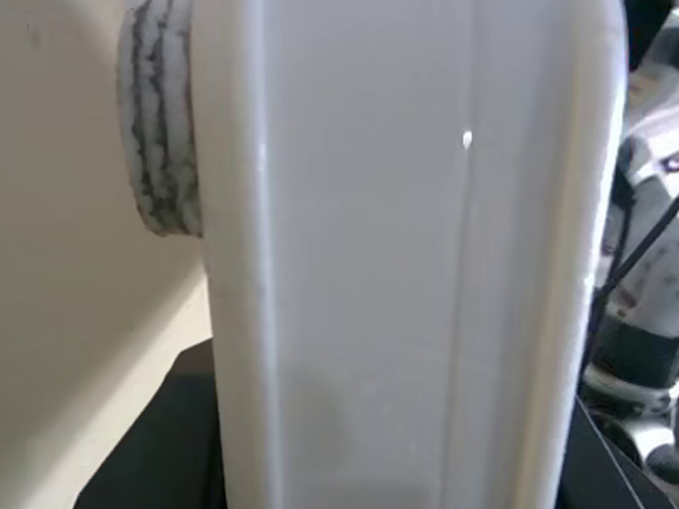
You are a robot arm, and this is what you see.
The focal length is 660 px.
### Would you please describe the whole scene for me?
A glossy, pale surface with rounded edges fills the middle of the view, and a rounded piece with grey and white streaks sits beside it at the upper left. Behind it on the left is a plain cream-coloured surface with a shadow across it. On the right there are metallic and dark mechanical parts with a black cable, and dark shapes show near the bottom on both sides.

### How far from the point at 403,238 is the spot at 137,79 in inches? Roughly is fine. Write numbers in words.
one inch

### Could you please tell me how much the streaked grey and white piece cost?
Sorry, the photo can't show its price.

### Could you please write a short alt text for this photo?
A close-up view of a smooth, pale object with rounded edges, with dark shapes near the bottom and machinery at the right.

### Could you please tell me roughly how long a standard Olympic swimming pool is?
An Olympic swimming pool is 50 metres long.

